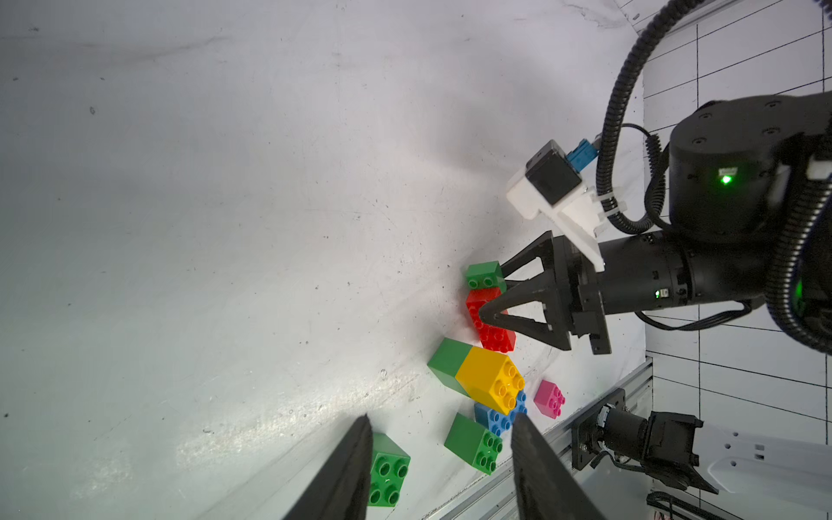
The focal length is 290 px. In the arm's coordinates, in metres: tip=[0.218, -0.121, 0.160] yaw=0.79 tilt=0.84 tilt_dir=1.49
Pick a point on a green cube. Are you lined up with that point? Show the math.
Green cube: at (484, 271)
Going straight down, the gripper lands at: (430, 426)
Gap right in the picture ≈ 0.164 m
Gap up in the picture ≈ 0.047 m
Picture right, in the arm's axes = (cos(yaw), sin(yaw)) = (cos(0.79), sin(0.79)) = (0.704, 0.710)
Picture up, in the arm's axes = (-sin(yaw), cos(yaw)) = (-0.710, 0.704)
Move = gap right × picture right + gap up × picture up = 0.164 × (0.704, 0.710) + 0.047 × (-0.710, 0.704) = (0.082, 0.150) m
Goal = tip + move = (0.218, -0.121) + (0.082, 0.150) = (0.300, 0.029) m
Length of the move = √(0.082² + 0.150²) = 0.171 m
Lined up (within 0.02 m)? 0.171 ≥ 0.02, so no
